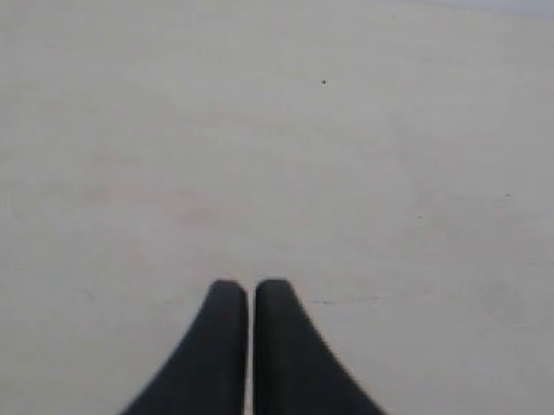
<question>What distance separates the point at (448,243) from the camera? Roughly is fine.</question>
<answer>approximately 42 centimetres</answer>
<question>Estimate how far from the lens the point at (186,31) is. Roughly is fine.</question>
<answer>approximately 57 centimetres</answer>
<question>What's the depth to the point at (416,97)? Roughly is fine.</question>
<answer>approximately 54 centimetres</answer>
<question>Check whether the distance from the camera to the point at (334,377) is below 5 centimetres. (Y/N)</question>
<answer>N</answer>
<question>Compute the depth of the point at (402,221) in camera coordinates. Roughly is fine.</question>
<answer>approximately 43 centimetres</answer>
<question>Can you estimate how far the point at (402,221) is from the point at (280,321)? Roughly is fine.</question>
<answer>approximately 33 centimetres</answer>
